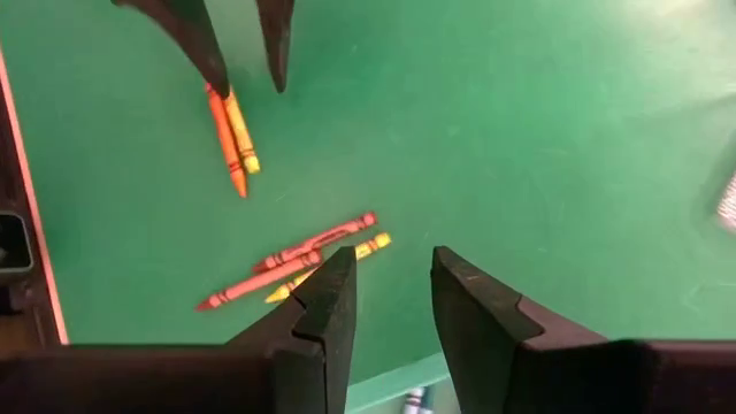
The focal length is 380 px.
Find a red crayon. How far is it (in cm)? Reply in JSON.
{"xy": [366, 220], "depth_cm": 25.3}
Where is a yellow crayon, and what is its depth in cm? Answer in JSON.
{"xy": [366, 247], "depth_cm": 24.9}
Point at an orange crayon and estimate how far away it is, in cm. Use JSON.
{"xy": [215, 101], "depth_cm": 27.4}
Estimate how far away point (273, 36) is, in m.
0.223
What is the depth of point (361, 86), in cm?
27.8
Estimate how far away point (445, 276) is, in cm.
9.0
